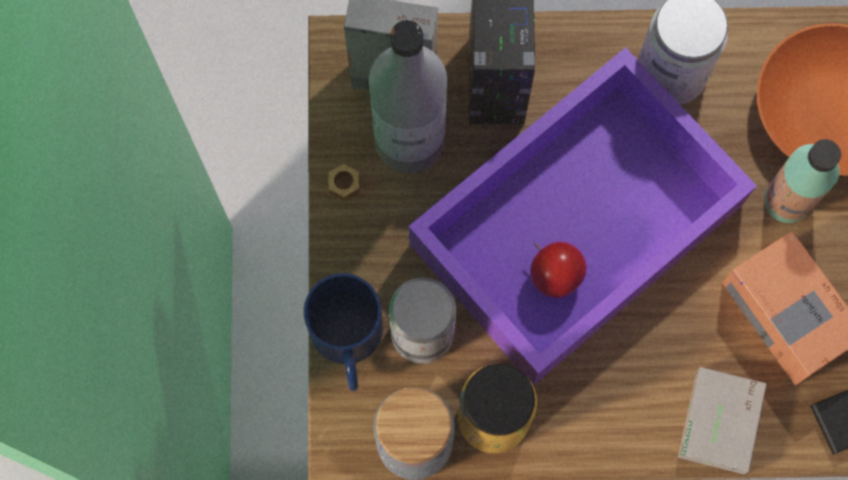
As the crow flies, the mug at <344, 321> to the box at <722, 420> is 40 centimetres.
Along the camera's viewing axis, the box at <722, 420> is 160 centimetres out.
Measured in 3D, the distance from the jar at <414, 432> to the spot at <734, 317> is 39 centimetres.
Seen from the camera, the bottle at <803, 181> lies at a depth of 156 centimetres.
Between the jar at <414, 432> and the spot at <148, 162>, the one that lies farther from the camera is the spot at <148, 162>.
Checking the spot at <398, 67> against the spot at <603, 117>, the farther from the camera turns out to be the spot at <603, 117>.
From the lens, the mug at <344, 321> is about 165 centimetres away.
